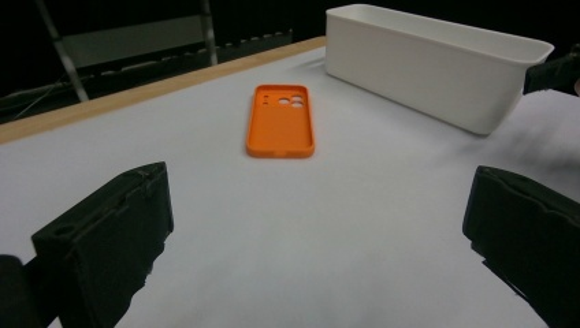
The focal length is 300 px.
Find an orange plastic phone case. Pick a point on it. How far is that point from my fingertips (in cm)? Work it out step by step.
Where the fingertips would meet: at (316, 169), depth ~ 11.2 cm
Orange plastic phone case: at (281, 135), depth ~ 34.8 cm
Ahead = object depth - fingertip depth = 34.8 - 11.2 = 23.6 cm
Right of the fingertips ~ -2.0 cm
Down from the fingertips ~ -3.5 cm
Straight-line distance = sqrt(ahead**2 + right**2 + down**2) = sqrt(23.6**2 + (-2.0)**2 + (-3.5)**2) = 23.9 cm
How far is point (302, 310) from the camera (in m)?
0.194
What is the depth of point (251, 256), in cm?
22.5
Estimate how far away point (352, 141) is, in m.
0.346
